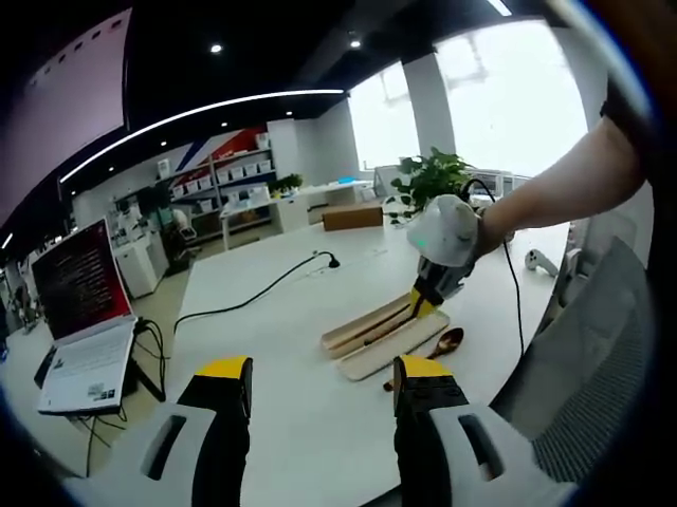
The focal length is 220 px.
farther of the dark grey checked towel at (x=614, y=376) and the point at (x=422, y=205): Dark grey checked towel not found.
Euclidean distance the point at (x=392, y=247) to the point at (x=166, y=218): 410 cm.
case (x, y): (x=365, y=333)
